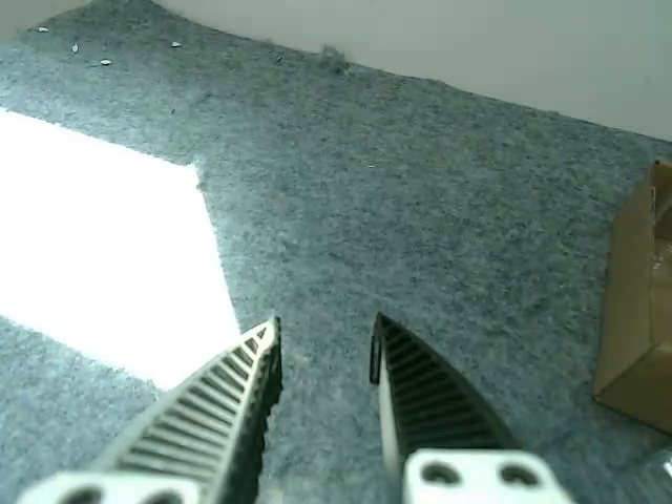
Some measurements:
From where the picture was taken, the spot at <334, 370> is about 23cm away.
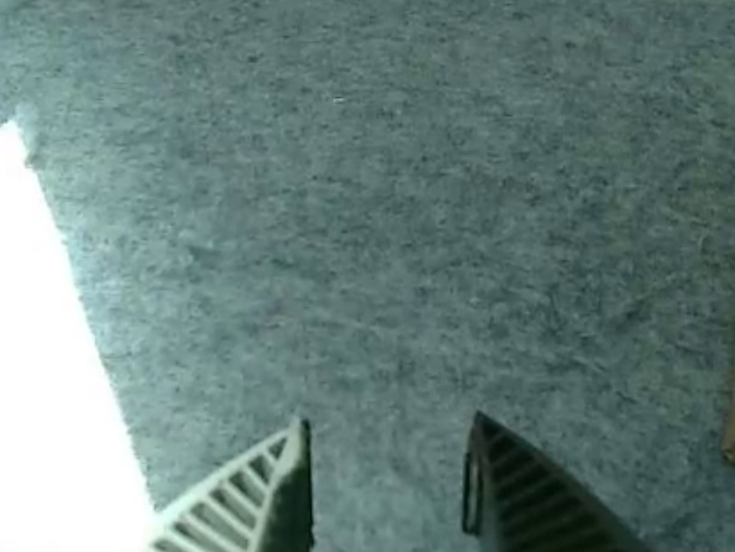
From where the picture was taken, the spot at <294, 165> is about 28cm away.
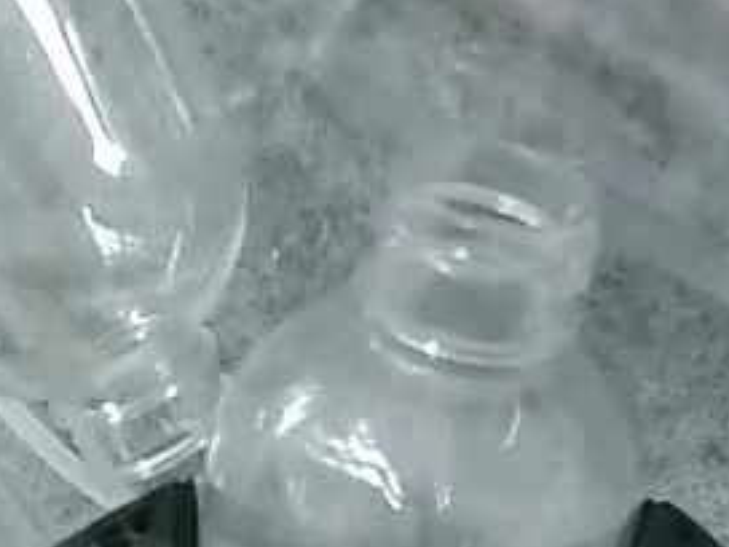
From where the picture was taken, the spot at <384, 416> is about 13cm away.
